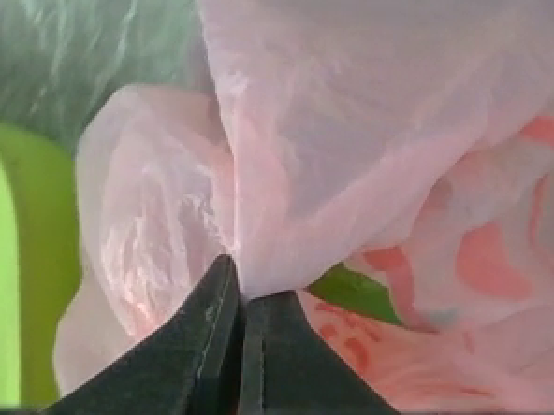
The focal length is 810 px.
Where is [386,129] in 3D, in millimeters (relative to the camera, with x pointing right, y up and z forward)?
(20, 15, 150)

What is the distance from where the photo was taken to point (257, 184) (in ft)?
0.455

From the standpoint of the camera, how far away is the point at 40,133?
435mm

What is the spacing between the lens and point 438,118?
0.156 metres

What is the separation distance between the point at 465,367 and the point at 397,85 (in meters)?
0.067

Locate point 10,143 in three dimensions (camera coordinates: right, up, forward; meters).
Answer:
(-0.117, 0.029, 0.355)

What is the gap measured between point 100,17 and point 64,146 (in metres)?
0.070

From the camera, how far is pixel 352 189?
0.468ft

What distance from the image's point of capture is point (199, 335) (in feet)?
0.338

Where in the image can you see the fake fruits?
[358,292]

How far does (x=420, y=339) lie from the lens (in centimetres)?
17.5

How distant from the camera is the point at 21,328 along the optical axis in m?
0.334

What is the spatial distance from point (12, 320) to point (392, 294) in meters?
0.213

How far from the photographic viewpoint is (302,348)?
9.9cm
